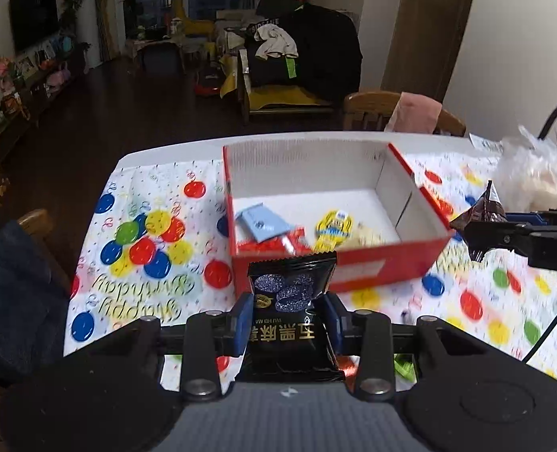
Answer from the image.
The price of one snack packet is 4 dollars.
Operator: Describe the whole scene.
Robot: A table with a white cloth printed with colourful balloons holds an open red box with a white inside and a few packets in it. A black gripper in front has a black packet between its fingers, and another gripper at the right holds a dark, shiny packet. Behind the table are chairs, one with a pink cloth over its back, and a dark floor.
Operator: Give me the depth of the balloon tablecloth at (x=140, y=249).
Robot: That's 0.420 metres.
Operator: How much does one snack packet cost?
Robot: 4 dollars
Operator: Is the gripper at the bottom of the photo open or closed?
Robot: Partly open, around a black packet
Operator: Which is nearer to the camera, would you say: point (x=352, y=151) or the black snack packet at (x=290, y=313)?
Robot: Pretty sure it's the black snack packet at (x=290, y=313).
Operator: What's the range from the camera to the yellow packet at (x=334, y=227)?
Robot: Around 0.463 metres.
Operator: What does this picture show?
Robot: It shows two grippers with packets at a table where an open red box holds several more packets.
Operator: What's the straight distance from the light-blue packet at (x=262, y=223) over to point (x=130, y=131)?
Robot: The distance is about 2.105 metres.
